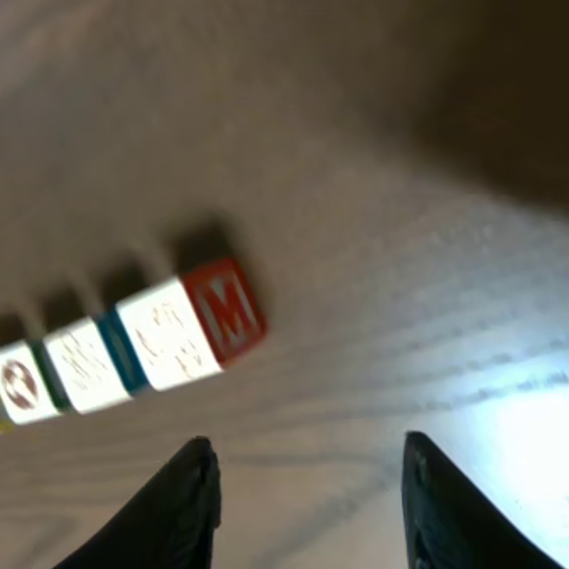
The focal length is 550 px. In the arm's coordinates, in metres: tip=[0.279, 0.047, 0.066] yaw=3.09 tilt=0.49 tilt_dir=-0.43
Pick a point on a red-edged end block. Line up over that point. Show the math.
Red-edged end block: pixel (220, 291)
Where the gripper would land: (418, 338)
Error right in the picture ≈ -0.060 m
Error up in the picture ≈ 0.011 m
Picture right, in the arm's axes = (cos(yaw), sin(yaw)) = (cos(3.09), sin(3.09)) = (-0.999, 0.052)
Picture up, in the arm's axes = (-sin(yaw), cos(yaw)) = (-0.052, -0.999)
Move = error right · picture right + error up · picture up = -0.060 · (-0.999, 0.052) + 0.011 · (-0.052, -0.999) = (0.059, -0.014) m
Goal = tip + move = (0.279, 0.047) + (0.059, -0.014) = (0.338, 0.033) m
Distance to move = √(0.059² + (-0.014)²) = 0.061 m
Already lined up (within 0.02 m)? 0.061 ≥ 0.02, so no
